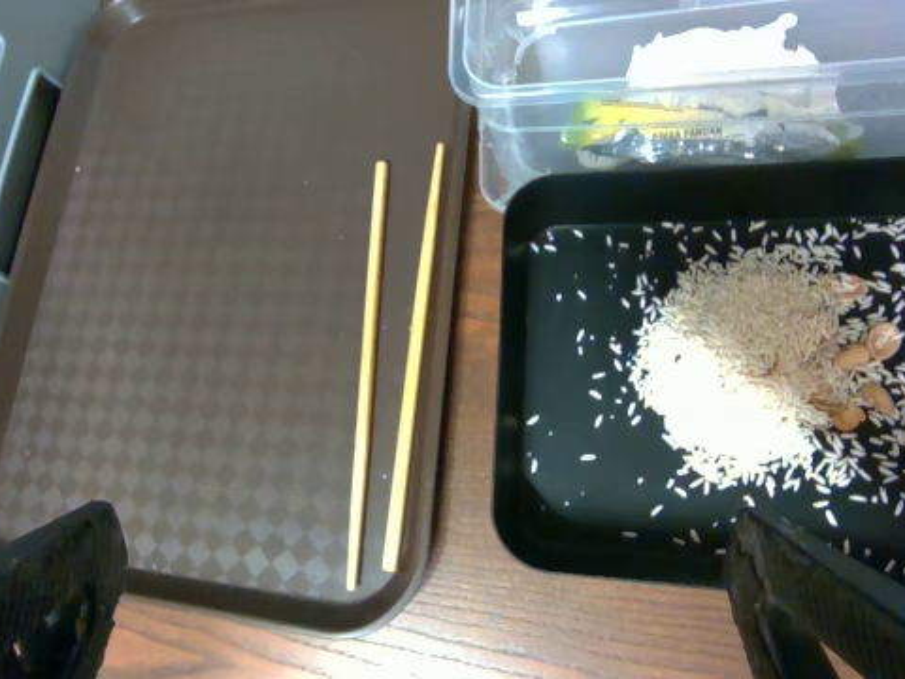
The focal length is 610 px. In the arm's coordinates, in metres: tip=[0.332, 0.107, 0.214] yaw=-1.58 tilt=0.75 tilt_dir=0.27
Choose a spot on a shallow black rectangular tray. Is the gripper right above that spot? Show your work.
Shallow black rectangular tray: at (566, 506)
Spot straight below the gripper: (528, 534)
Gap right in the picture ≈ 0.019 m
Gap up in the picture ≈ 0.013 m
Picture right, in the arm's axes = (cos(yaw), sin(yaw)) = (cos(-1.58), sin(-1.58)) = (-0.009, -1.000)
Picture up, in the arm's axes = (-sin(yaw), cos(yaw)) = (1.000, -0.009)
Move = gap right × picture right + gap up × picture up = 0.019 × (-0.009, -1.000) + 0.013 × (1.000, -0.009) = (0.013, -0.019) m
Goal = tip + move = (0.332, 0.107) + (0.013, -0.019) = (0.345, 0.088) m
Distance to move = √(0.013² + (-0.019)²) = 0.023 m
Lined up (within 0.02 m)? 0.023 ≥ 0.02, so no
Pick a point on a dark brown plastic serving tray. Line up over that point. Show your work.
Dark brown plastic serving tray: at (168, 397)
Spot straight below the gripper: (528, 534)
Gap right in the picture ≈ -0.210 m
Gap up in the picture ≈ 0.076 m
Picture right, in the arm's axes = (cos(yaw), sin(yaw)) = (cos(-1.58), sin(-1.58)) = (-0.009, -1.000)
Picture up, in the arm's axes = (-sin(yaw), cos(yaw)) = (1.000, -0.009)
Move = gap right × picture right + gap up × picture up = -0.210 × (-0.009, -1.000) + 0.076 × (1.000, -0.009) = (0.078, 0.209) m
Goal = tip + move = (0.332, 0.107) + (0.078, 0.209) = (0.410, 0.316) m
Distance to move = √(0.078² + 0.209²) = 0.223 m
Lined up to begin with (within 0.02 m)? 0.223 ≥ 0.02, so no
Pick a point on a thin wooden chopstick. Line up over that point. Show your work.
Thin wooden chopstick: at (404, 455)
Spot straight below the gripper: (528, 534)
Gap right in the picture ≈ -0.062 m
Gap up in the picture ≈ 0.038 m
Picture right, in the arm's axes = (cos(yaw), sin(yaw)) = (cos(-1.58), sin(-1.58)) = (-0.009, -1.000)
Picture up, in the arm's axes = (-sin(yaw), cos(yaw)) = (1.000, -0.009)
Move = gap right × picture right + gap up × picture up = -0.062 × (-0.009, -1.000) + 0.038 × (1.000, -0.009) = (0.039, 0.062) m
Goal = tip + move = (0.332, 0.107) + (0.039, 0.062) = (0.371, 0.169) m
Distance to move = √(0.039² + 0.062²) = 0.073 m
Lined up to begin with (within 0.02 m)? 0.073 ≥ 0.02, so no
